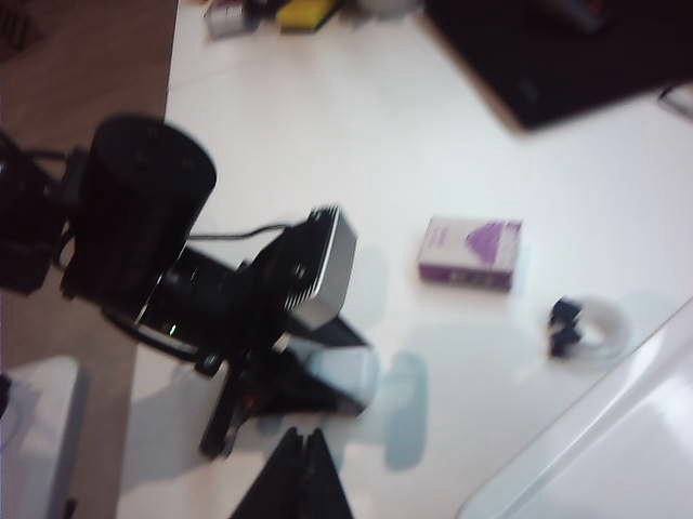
Q1. Give the depth of the case relative to the camera. In mm, please.
A1. 352

Q2. Before I do anything, I need to know how wide the purple-and-white box is. In mm, please.
A2. 74

Q3. Please tell me the depth of the purple-and-white box as seen from the camera. In mm, please.
A3. 390

